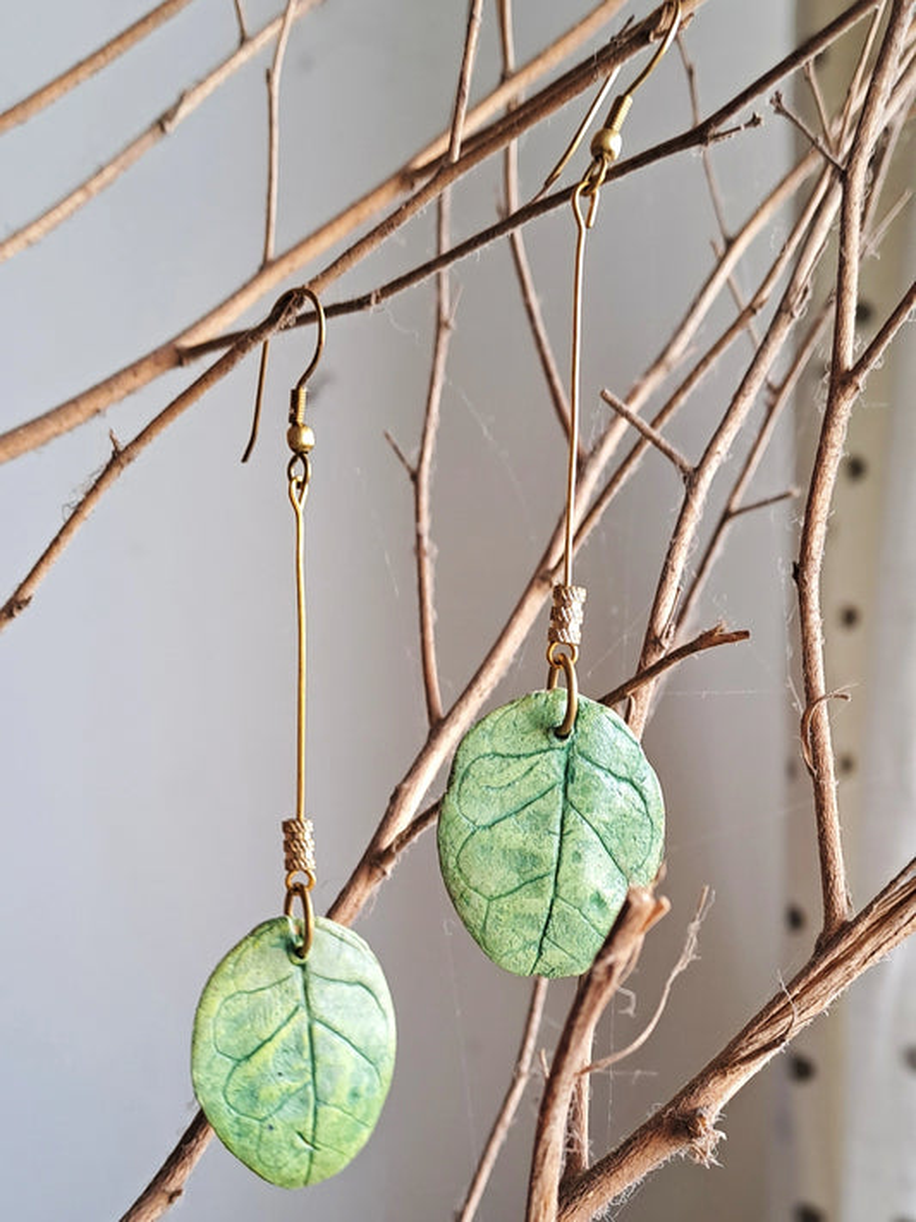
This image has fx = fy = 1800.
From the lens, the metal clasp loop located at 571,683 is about 195 millimetres away.
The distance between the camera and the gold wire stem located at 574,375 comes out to 195 millimetres.
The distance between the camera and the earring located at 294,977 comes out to 194 millimetres.
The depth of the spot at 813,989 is 197 millimetres.
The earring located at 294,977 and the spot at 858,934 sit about 61 millimetres from each other.
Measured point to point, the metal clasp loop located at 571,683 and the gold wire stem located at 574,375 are 33 millimetres apart.
